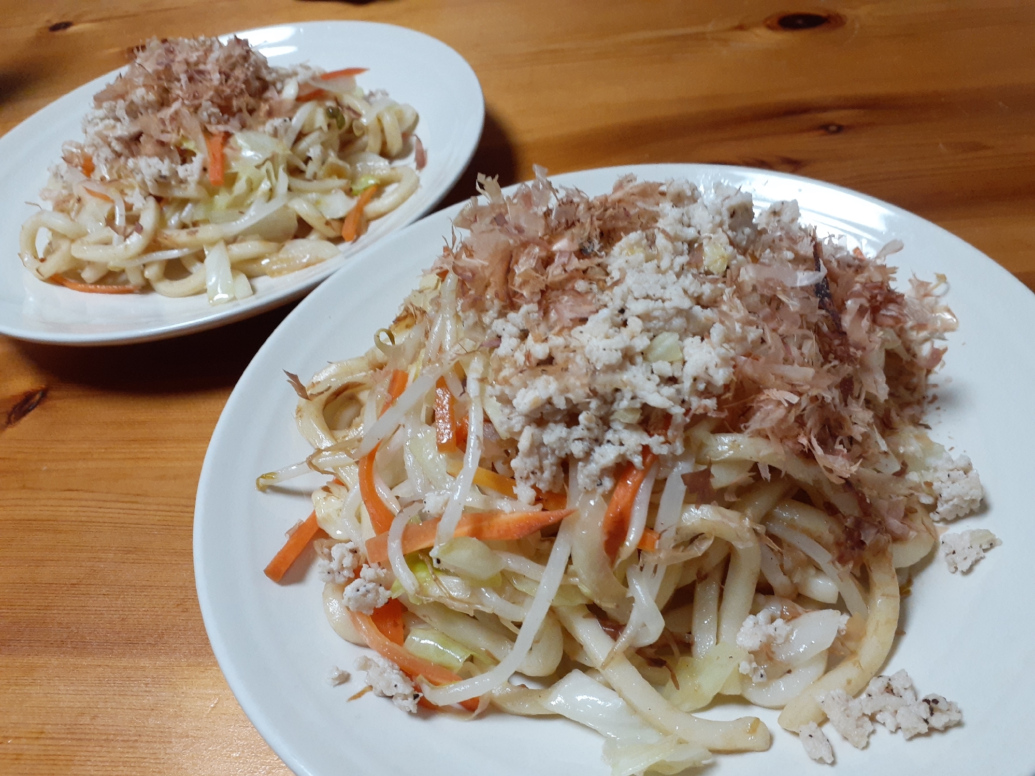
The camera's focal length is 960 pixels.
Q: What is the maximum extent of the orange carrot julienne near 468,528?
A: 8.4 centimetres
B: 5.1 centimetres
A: B
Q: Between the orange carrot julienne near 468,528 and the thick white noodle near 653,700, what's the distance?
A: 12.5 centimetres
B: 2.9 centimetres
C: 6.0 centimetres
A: C
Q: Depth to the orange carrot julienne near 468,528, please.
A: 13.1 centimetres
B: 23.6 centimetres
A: B
